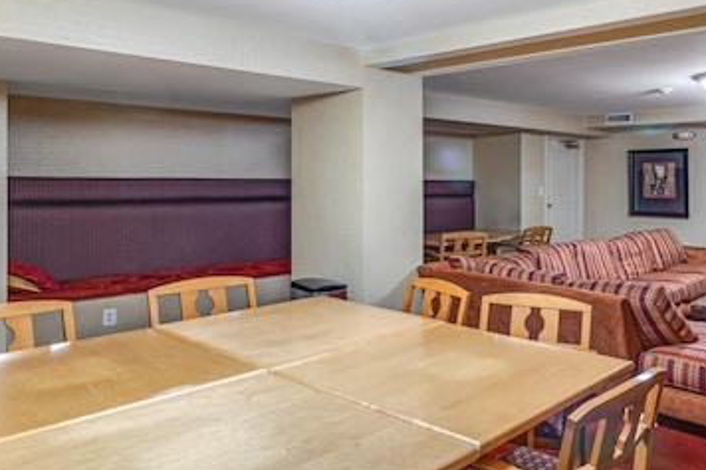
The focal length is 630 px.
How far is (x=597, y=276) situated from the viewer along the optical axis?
5.03 metres

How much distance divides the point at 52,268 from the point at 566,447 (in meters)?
4.40

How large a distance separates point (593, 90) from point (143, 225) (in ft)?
13.0

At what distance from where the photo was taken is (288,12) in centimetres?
337

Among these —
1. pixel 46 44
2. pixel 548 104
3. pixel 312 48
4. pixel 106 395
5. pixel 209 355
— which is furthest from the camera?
pixel 548 104

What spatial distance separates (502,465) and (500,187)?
6.36 m

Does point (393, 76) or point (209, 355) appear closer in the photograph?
point (209, 355)

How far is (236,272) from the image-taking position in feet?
17.2

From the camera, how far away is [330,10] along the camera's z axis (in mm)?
3295

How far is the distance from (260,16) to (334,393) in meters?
2.36

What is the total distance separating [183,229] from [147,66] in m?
2.06

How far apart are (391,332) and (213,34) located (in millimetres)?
2042

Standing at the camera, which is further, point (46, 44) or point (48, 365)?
point (46, 44)

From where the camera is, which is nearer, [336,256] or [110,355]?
[110,355]

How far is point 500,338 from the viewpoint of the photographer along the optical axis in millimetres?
2303

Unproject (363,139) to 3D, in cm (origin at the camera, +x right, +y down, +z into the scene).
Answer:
(9, -63, 426)

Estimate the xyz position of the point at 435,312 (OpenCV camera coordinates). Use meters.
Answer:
(0.43, 0.40, 3.22)

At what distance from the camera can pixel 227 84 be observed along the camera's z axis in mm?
4172

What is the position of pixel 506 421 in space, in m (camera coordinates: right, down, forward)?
(0.38, 0.46, 1.51)

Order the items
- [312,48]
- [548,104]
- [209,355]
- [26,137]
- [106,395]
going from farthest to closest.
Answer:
[548,104], [26,137], [312,48], [209,355], [106,395]

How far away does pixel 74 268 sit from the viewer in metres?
5.00

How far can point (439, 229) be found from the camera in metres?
7.33

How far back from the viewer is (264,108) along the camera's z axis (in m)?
5.32
